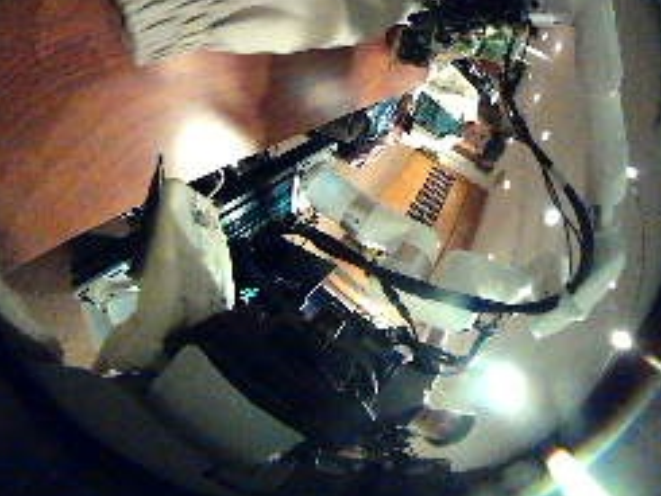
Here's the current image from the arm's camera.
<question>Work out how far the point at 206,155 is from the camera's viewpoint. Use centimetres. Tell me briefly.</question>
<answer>It's about 16.3 cm away.</answer>
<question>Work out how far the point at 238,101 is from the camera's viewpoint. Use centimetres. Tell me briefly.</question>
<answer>It's about 14.1 cm away.</answer>
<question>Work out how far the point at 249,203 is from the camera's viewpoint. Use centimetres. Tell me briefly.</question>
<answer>It's about 35.6 cm away.</answer>
